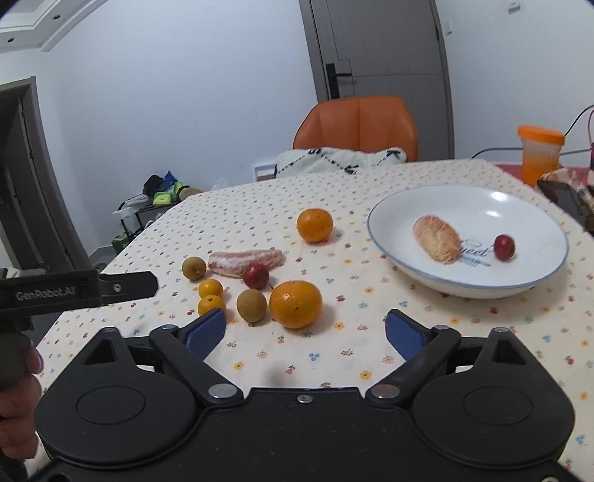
If I'm looking through this camera, how far away is the surface at (x=278, y=66) in mm? Roughly is fine. Answer in JSON.
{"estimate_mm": 1466}
If I'm looking through this camera, how far away is the surface at (x=433, y=301) in mm? Roughly is fine. Answer in JSON.
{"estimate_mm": 203}
If I'm looking through this camera, how far away is the surface at (x=178, y=354) in mm? Roughly is fine. Answer in JSON.
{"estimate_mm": 71}
If I'm looking through this camera, how far away is the surface at (x=239, y=172) in mm? Roughly is fine. Answer in JSON.
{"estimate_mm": 1829}
If I'm looking through this camera, how far away is the surface at (x=137, y=418) in mm? Roughly is fine. Answer in JSON.
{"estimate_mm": 41}
